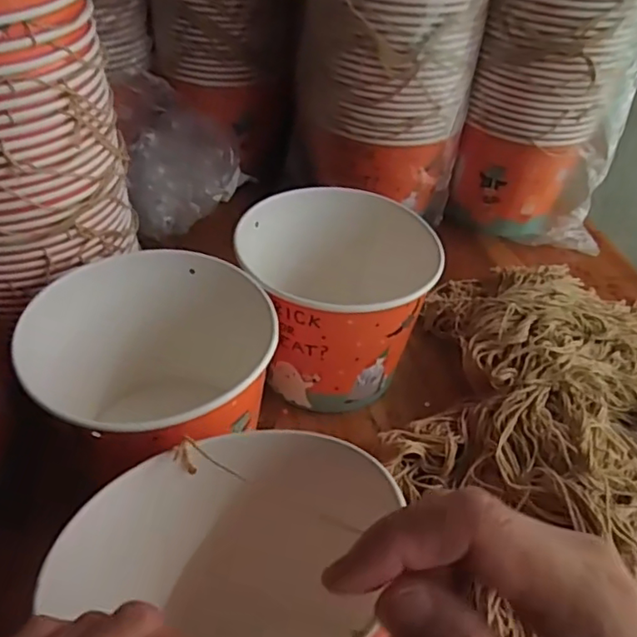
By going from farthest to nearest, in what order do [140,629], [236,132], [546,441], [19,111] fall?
1. [236,132]
2. [546,441]
3. [19,111]
4. [140,629]

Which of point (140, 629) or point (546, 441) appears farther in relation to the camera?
point (546, 441)

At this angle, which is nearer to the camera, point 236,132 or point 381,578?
point 381,578

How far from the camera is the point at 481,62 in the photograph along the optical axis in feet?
1.97

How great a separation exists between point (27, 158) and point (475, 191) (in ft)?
1.61

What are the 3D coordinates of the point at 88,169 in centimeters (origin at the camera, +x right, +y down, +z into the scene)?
(-16.1, -10.5, 41.6)

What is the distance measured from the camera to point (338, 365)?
459 millimetres

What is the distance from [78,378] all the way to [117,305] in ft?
0.19

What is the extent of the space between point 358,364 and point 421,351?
5.19 inches

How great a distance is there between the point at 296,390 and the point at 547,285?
255 millimetres

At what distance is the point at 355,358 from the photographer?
45.5 cm

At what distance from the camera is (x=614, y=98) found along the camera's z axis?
1.970 feet

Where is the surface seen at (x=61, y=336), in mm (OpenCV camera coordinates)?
(-177, 13, 404)

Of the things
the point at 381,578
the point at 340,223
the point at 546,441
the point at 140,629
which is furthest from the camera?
the point at 340,223

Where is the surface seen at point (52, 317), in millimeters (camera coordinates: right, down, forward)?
(-179, 0, 396)

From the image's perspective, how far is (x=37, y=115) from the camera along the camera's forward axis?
1.207ft

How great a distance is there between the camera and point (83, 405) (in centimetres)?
42.4

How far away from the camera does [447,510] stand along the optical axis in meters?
0.15

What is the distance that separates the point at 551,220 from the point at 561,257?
0.05 m

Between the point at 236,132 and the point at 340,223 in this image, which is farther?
the point at 236,132

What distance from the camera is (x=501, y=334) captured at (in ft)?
1.64

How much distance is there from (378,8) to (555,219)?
328 millimetres

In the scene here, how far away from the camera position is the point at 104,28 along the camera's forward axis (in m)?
0.60
